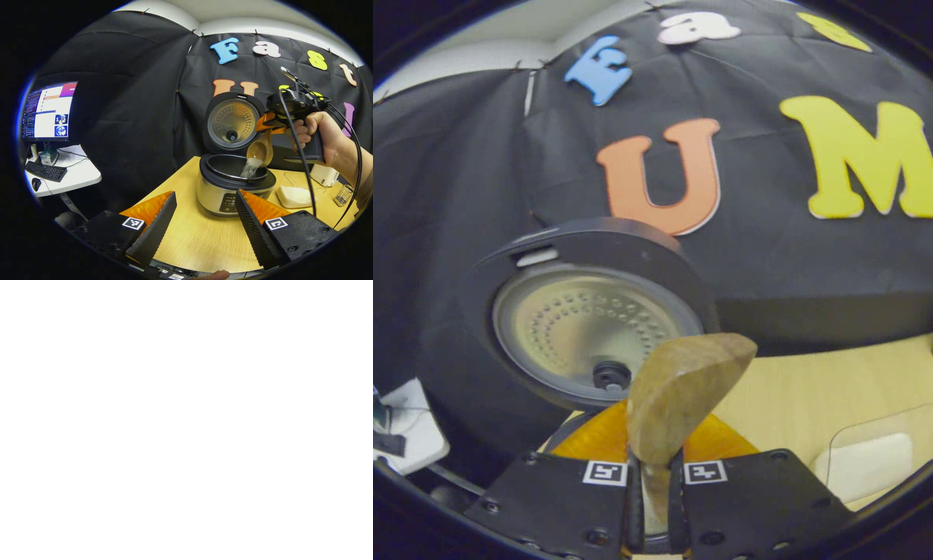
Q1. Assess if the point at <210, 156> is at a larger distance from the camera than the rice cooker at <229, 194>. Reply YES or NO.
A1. YES

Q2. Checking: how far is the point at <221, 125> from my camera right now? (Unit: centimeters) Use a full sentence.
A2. The z-distance from the camera to the point at <221, 125> is 40.1 centimeters.

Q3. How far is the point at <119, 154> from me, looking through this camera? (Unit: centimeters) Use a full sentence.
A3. The distance between the lens and the point at <119, 154> is 74.4 centimeters.

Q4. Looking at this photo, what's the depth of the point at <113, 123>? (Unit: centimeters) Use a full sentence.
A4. The camera depth at the point at <113, 123> is 68.5 centimeters.

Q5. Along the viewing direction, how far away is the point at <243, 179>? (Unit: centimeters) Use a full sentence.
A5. The point at <243, 179> appears at a camera distance of 23.2 centimeters.

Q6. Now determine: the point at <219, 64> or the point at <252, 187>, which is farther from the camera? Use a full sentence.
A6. Of the point at <219, 64> and the point at <252, 187>, the more distant from the viewpoint is the point at <219, 64>.

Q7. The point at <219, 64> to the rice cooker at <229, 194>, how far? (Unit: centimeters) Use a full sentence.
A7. A straight line from the point at <219, 64> to the rice cooker at <229, 194> would be 98.4 centimeters long.

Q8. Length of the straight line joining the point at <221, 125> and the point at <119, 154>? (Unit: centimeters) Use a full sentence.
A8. From the point at <221, 125> to the point at <119, 154> it is 68.6 centimeters.

